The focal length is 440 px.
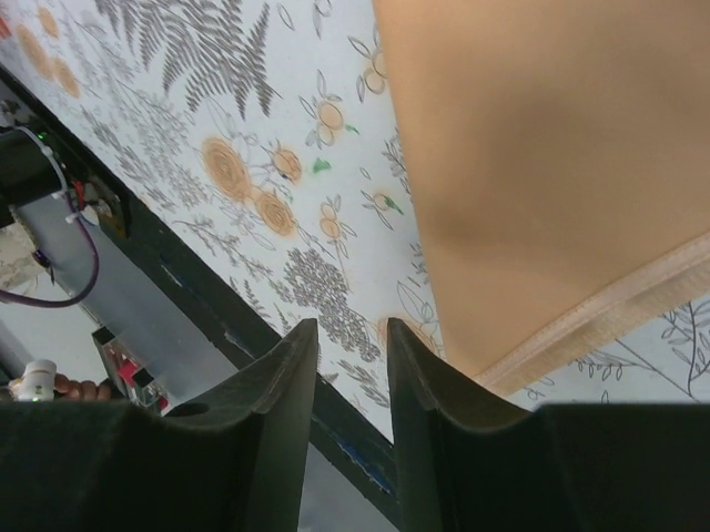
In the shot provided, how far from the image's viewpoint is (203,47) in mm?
212

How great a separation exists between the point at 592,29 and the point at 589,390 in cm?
13.8

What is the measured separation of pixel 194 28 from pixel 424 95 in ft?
0.429

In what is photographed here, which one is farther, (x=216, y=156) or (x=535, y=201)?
(x=216, y=156)

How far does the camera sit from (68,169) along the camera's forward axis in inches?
15.99

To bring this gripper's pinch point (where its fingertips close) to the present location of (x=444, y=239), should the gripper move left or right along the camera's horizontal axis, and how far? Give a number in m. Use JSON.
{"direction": "right", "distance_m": 0.037}

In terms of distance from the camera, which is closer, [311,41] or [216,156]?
[311,41]

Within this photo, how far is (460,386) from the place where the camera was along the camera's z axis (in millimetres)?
87

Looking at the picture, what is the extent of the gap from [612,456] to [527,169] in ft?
0.419

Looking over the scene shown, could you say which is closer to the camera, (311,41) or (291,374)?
(291,374)

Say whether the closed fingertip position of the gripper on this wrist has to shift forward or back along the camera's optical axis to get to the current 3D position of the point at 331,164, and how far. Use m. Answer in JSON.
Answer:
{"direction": "forward", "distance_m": 0.053}

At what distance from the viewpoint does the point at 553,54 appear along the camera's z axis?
0.402 feet

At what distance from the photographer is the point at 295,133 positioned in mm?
206

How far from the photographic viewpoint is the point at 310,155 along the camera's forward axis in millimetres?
208

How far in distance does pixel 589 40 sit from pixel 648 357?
0.365ft

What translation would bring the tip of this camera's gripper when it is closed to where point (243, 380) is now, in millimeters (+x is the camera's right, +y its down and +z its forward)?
(-22, 4, -59)

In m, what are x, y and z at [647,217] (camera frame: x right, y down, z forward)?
(0.088, -0.016, 0.130)

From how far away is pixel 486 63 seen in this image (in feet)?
0.440

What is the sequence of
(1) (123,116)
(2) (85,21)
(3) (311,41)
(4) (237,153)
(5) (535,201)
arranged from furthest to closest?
(1) (123,116) → (2) (85,21) → (4) (237,153) → (3) (311,41) → (5) (535,201)

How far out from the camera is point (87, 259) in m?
0.598

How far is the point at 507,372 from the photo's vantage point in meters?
0.194

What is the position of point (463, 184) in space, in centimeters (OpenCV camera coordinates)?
(4.0, -3.2, 16.0)

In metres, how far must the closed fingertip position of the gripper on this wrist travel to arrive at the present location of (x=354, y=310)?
0.108

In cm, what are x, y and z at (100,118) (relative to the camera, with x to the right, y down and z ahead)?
(-19.2, -11.5, 32.4)

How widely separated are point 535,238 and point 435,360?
0.076 meters

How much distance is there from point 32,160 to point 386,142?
0.370m

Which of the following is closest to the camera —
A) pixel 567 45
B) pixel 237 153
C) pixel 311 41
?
pixel 567 45
